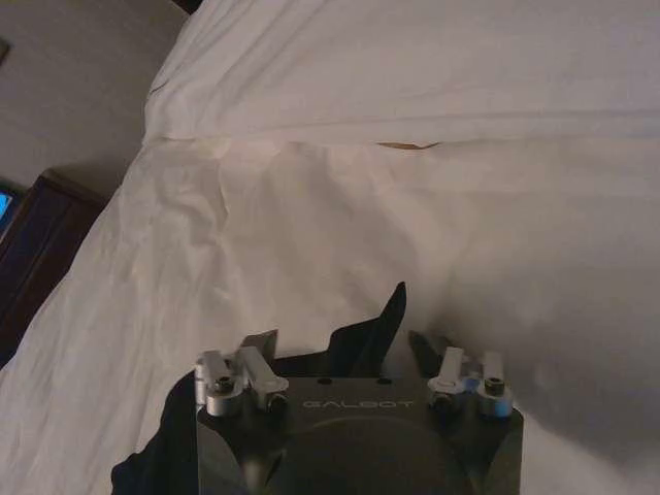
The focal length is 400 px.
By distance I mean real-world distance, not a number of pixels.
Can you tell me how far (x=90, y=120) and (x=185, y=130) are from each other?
2.664 meters

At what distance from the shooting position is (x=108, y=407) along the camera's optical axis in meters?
0.501

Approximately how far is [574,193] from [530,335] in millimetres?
61

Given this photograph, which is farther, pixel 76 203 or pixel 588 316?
pixel 76 203

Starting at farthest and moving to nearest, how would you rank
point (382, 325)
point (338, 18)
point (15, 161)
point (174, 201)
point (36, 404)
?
1. point (15, 161)
2. point (36, 404)
3. point (174, 201)
4. point (338, 18)
5. point (382, 325)

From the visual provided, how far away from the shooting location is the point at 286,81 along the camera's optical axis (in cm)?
32.7

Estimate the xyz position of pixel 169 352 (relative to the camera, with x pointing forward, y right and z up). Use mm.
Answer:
(421, -164, -107)

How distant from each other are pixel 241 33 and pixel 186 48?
0.367 m

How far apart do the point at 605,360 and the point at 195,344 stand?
304mm

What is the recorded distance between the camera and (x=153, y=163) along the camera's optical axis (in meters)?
0.910

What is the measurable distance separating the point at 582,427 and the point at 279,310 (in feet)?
0.654

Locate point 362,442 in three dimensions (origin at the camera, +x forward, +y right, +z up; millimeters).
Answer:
(101, 9, -48)

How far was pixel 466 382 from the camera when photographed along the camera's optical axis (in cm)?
12.7

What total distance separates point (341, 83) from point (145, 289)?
449 mm

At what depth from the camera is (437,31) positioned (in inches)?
7.60

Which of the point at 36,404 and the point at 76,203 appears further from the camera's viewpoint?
the point at 76,203

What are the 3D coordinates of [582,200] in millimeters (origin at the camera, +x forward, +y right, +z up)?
(160, 103, 20)

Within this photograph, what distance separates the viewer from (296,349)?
0.878 ft

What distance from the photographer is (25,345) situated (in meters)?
1.156

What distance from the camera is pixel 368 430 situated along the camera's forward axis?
10.4cm

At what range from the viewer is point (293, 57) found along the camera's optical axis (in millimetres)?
319

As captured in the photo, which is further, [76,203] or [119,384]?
[76,203]

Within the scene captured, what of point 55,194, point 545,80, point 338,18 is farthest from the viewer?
point 55,194
